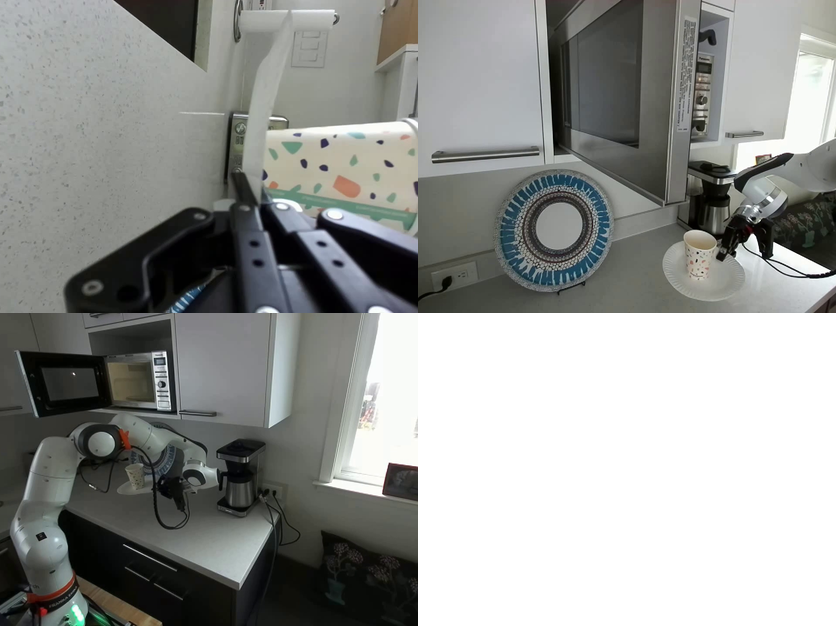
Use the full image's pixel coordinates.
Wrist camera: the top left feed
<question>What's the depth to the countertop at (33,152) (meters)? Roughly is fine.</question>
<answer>The depth is 0.24 m.</answer>
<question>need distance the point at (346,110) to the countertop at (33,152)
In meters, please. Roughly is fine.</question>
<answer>About 1.28 m, straight-line.</answer>
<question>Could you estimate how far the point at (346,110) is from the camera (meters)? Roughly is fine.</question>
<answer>About 1.31 m.</answer>
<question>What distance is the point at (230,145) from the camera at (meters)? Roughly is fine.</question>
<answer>Maybe 1.11 m.</answer>
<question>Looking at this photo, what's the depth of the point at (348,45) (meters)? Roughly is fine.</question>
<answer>The point at (348,45) sits about 1.29 m away.</answer>
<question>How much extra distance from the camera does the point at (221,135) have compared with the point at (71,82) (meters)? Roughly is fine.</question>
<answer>0.74 m farther.</answer>
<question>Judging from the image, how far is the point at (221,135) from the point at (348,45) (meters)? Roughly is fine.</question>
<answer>About 0.68 m.</answer>
